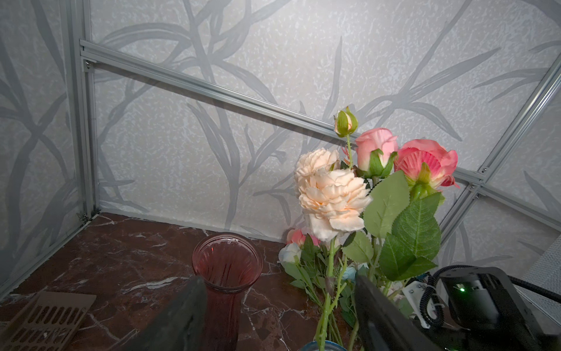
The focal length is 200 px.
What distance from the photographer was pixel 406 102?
1.906 feet

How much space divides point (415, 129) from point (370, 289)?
687 mm

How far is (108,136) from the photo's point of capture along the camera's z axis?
1.699 feet

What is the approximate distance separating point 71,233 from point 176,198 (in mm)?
236

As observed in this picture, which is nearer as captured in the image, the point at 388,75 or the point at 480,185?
the point at 388,75

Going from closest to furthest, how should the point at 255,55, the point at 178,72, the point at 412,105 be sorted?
the point at 178,72
the point at 255,55
the point at 412,105

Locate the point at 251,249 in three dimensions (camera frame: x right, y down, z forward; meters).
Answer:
(-0.045, 0.111, 0.315)

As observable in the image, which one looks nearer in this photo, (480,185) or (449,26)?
(449,26)

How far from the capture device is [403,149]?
0.26 meters

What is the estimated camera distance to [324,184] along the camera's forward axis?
0.19 metres

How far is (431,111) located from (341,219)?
2.040 feet

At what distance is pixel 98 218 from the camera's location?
531mm

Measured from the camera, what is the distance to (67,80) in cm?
43.1

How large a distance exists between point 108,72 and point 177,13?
8.28 inches

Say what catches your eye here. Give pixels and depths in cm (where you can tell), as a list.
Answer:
- brown slotted scoop [45,319]
- marbled bench [121,243]: 49.2 cm

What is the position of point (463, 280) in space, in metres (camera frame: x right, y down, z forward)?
(0.251, 0.134, 0.267)

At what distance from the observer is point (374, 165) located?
0.775 ft

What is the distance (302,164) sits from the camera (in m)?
0.25
